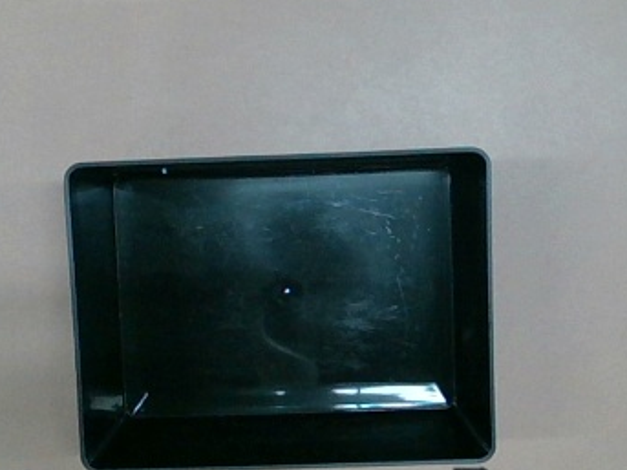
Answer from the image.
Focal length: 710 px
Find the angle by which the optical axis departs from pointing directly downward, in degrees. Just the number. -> 4
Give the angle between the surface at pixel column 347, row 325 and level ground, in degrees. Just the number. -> 0
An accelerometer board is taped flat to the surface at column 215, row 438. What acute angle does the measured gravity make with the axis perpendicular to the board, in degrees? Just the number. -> 88
